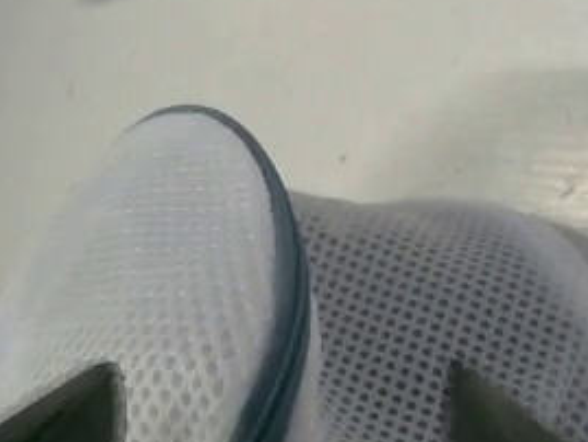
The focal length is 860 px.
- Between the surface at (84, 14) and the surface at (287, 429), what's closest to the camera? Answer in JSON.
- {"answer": "surface at (287, 429)"}
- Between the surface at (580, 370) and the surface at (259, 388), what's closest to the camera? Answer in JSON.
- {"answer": "surface at (259, 388)"}
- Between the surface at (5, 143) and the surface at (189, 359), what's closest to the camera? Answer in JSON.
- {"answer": "surface at (189, 359)"}
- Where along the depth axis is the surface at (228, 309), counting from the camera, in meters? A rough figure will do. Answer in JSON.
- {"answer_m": 0.17}
